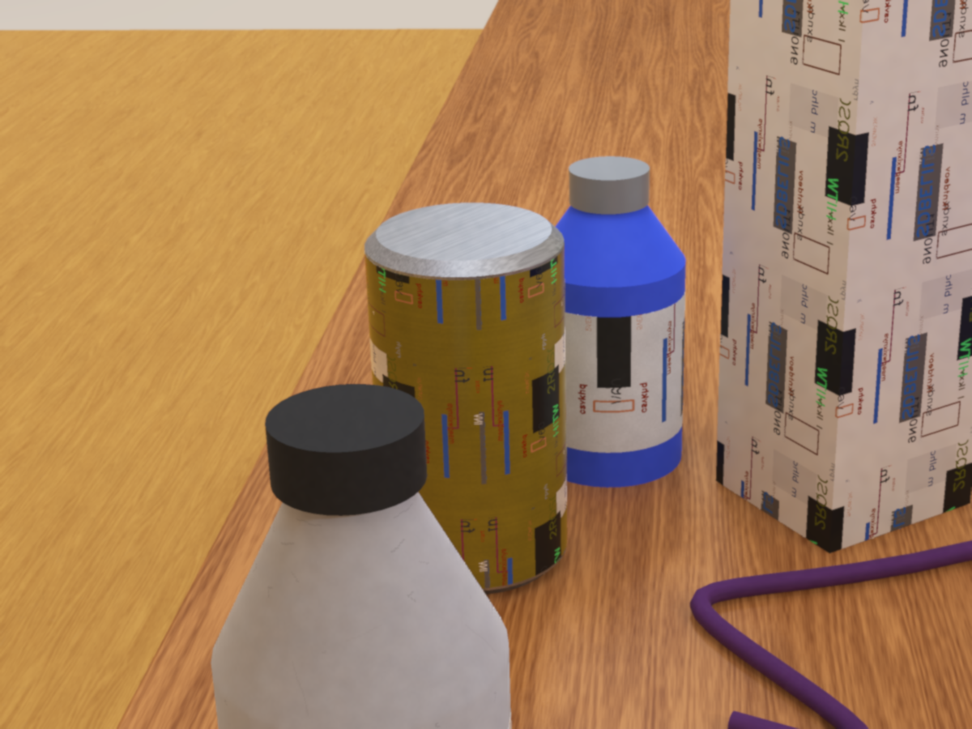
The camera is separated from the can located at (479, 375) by 53.6 centimeters.
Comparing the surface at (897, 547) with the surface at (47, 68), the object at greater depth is the surface at (47, 68).
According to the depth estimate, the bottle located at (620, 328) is 61.6 centimeters from the camera.
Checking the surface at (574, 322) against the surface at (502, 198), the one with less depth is the surface at (574, 322).
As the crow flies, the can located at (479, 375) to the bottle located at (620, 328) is 9.7 centimeters.
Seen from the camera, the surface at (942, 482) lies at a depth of 61.0 centimeters.
